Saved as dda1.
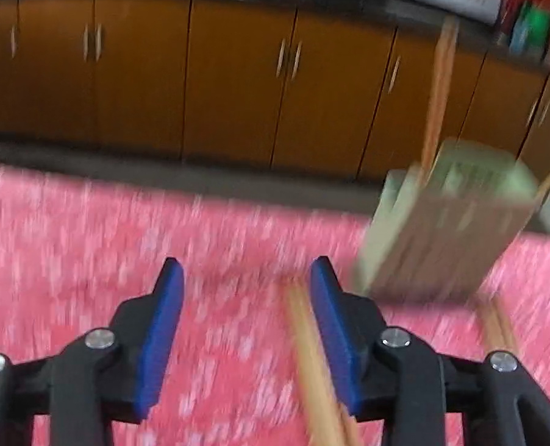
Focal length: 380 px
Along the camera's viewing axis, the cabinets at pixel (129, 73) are 1.284 meters out.
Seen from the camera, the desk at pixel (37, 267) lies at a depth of 0.291 meters.
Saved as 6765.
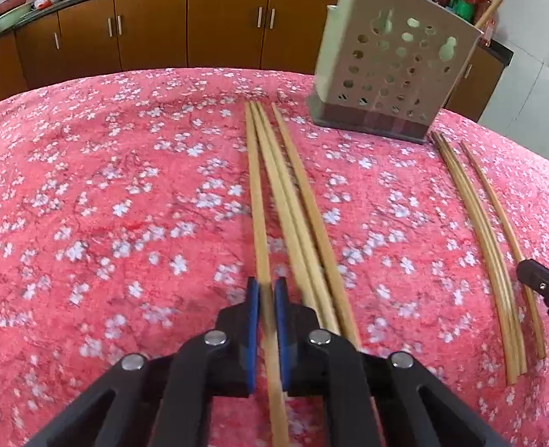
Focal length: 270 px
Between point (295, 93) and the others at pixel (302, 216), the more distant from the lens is point (295, 93).
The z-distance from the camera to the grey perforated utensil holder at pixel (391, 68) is 0.181 meters.
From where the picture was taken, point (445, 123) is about 0.301 meters away.
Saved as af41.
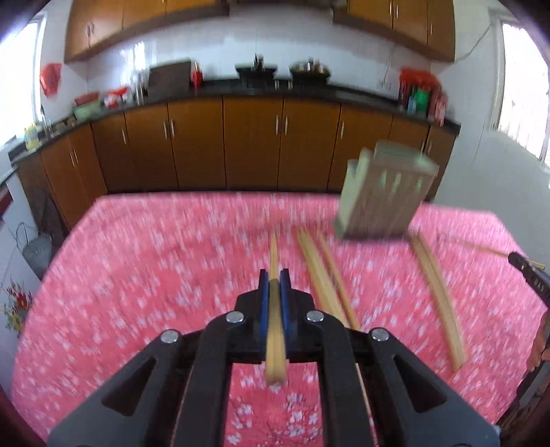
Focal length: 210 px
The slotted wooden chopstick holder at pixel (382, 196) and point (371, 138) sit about 1.316 meters from each other.
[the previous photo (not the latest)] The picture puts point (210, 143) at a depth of 0.191 meters.
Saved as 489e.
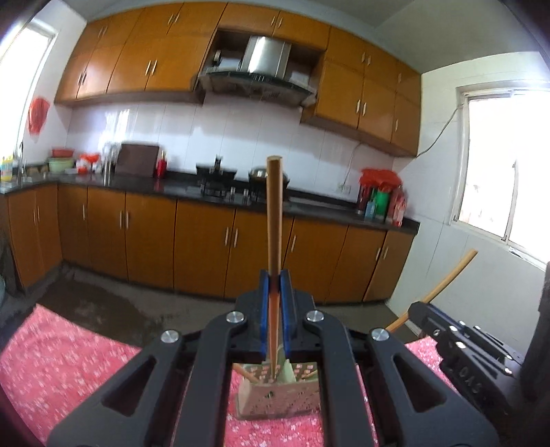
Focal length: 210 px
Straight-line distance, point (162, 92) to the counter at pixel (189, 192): 0.841 meters.
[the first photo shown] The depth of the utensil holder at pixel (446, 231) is 0.271 meters.
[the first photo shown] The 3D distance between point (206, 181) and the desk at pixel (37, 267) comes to 1.259 meters.
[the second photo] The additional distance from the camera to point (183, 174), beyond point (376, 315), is 0.039 meters.
